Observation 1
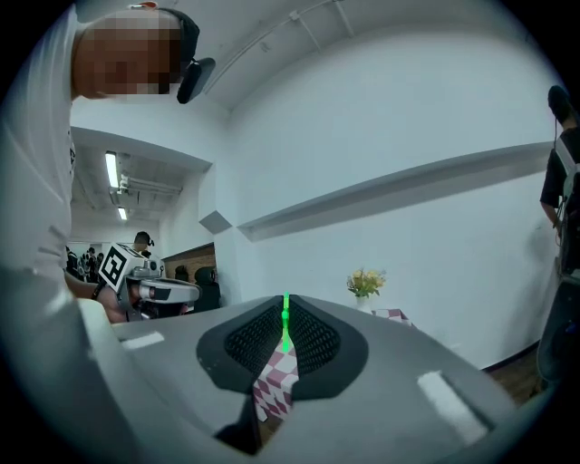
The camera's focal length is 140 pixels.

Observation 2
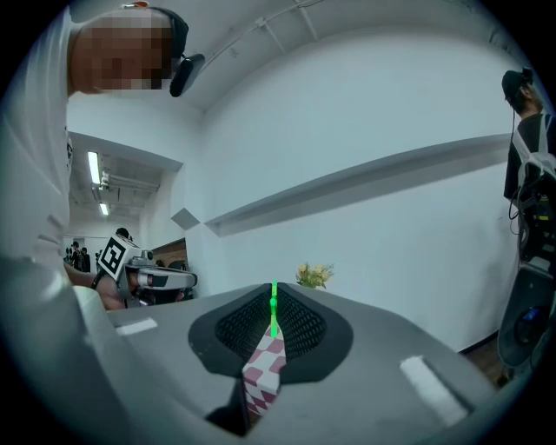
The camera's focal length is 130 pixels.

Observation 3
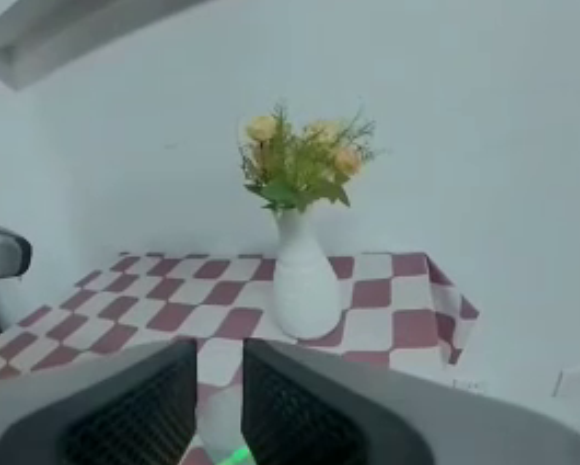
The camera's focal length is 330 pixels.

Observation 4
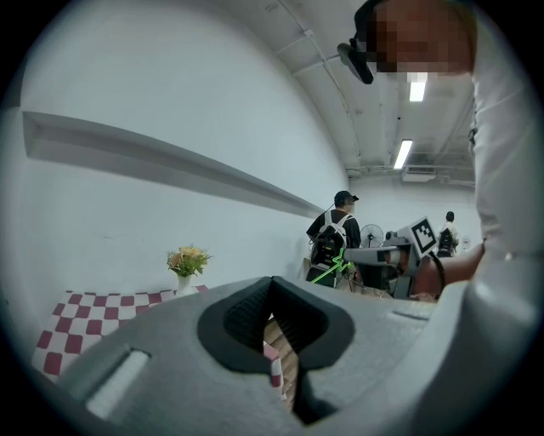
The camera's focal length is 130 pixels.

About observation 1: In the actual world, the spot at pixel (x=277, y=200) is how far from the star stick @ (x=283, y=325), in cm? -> The Euclidean distance from the spot at pixel (x=277, y=200) to the star stick @ (x=283, y=325) measures 87.5 cm.
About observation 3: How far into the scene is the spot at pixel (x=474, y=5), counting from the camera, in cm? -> The depth of the spot at pixel (x=474, y=5) is 46.2 cm.
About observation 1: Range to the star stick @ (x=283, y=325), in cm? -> The depth at the star stick @ (x=283, y=325) is 9.9 cm.
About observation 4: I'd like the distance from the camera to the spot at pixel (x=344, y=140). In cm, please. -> Seen from the camera, the spot at pixel (x=344, y=140) lies at a depth of 239.1 cm.
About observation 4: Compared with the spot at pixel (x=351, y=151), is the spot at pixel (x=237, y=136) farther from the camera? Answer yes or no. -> no
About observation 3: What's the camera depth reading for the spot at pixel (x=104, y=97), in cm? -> The distance between the lens and the spot at pixel (x=104, y=97) is 71.2 cm.
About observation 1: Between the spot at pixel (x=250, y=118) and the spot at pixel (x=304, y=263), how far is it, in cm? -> Going straight from the spot at pixel (x=304, y=263) to the spot at pixel (x=250, y=118) covers 154.2 cm.
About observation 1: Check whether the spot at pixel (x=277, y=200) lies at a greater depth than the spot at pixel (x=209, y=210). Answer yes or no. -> no
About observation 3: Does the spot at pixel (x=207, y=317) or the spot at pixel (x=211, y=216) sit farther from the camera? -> Of the two, the spot at pixel (x=207, y=317) and the spot at pixel (x=211, y=216), the farther is the spot at pixel (x=211, y=216).
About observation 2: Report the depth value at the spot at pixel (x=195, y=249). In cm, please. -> The camera sees the spot at pixel (x=195, y=249) at a depth of 117.5 cm.
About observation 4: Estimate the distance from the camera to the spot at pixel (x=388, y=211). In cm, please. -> The distance from the camera to the spot at pixel (x=388, y=211) is 332.3 cm.
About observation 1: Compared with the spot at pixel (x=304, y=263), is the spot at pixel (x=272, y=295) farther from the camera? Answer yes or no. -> yes
